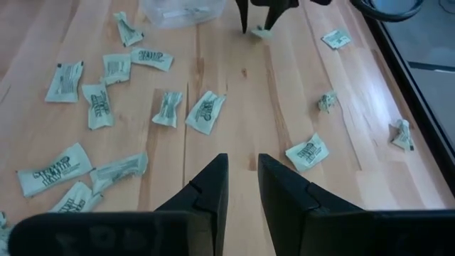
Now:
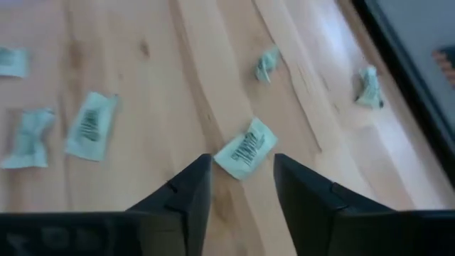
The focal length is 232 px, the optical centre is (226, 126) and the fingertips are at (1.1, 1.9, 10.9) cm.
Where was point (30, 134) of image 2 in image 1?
[170, 105]
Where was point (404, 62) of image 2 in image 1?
[433, 123]
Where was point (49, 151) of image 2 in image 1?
[177, 119]
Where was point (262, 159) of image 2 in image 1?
[318, 162]
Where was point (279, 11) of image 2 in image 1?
[338, 69]
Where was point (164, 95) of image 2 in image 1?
[254, 105]
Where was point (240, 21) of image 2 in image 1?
[310, 70]
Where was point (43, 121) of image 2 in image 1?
[178, 100]
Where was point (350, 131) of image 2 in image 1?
[385, 162]
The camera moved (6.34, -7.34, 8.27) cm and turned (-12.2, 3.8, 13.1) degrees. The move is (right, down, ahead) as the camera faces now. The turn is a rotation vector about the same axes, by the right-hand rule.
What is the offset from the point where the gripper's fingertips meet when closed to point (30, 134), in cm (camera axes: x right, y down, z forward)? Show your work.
Match in image 1: (170, 105)
Lens distortion: small
Without the rotation = (170, 105) rotated by (12.2, -3.8, -13.1) degrees = (142, 69)
Disparity in x = 142 − 30 = 112 px
Pixels from centre = 142 − 226 = -84 px
Depth = (focal length × move right − pixels from centre × move ahead) ÷ disparity = (232 × 6.34 − (-84) × 8.27) ÷ 112 = (1470.88 − (-694.68)) ÷ 112 = 2165.56 ÷ 112 = 19.3 cm
Right of the camera ≈ -16.5 cm
Down from the camera ≈ 0.6 cm
Offset = (right, down, depth) − fingertips = (-16.5, 0.6, 19.3) − (1.1, 1.9, 10.9) = (-17.6, -1.3, 8.4) cm
Between the fingers? no
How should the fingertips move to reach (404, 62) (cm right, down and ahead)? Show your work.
Match in image 1: (433, 123)
Lens distortion: small
Without the rotation = (433, 123) rotated by (12.2, -3.8, -13.1) degrees = (404, 29)
Disparity in y = 29 − 62 = -33 px
Pixels from centre = 29 − 126 = -97 px
Depth = (focal length × move down − pixels from centre × move ahead) ÷ disparity = (232 × (-7.34) − (-97) × 8.27) ÷ (-33) = (-1702.88 − (-802.19)) ÷ (-33) = -900.69 ÷ (-33) = 27.3 cm
Right of the camera ≈ 21.4 cm
Down from the camera ≈ -7.6 cm
Offset = (right, down, depth) − fingertips = (21.4, -7.6, 27.3) − (1.1, 1.9, 10.9) = (20.3, -9.5, 16.4) cm
Between the fingers? no
